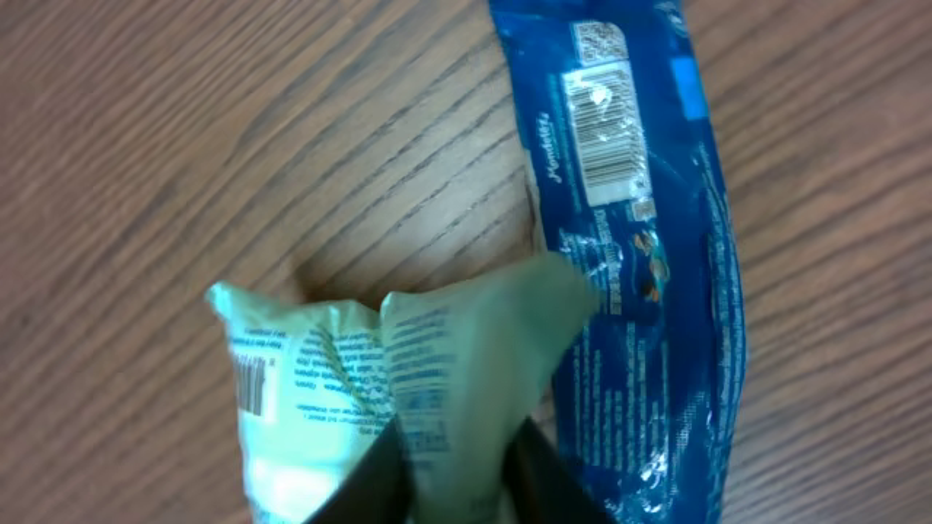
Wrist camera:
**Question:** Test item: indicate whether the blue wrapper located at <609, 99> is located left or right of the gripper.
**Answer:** Relative to the end effector, the blue wrapper located at <609, 99> falls on the right.

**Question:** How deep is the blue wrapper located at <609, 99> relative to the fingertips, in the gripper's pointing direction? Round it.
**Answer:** The gripper's remaining advance to be level with the blue wrapper located at <609, 99> is 0.07 m.

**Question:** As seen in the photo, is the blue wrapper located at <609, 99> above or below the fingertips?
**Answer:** In the photo, the blue wrapper located at <609, 99> is above the fingertips.

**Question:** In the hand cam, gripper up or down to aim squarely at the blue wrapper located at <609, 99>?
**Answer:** In the wrist camera frame, the gripper points at the blue wrapper located at <609, 99> by going up.

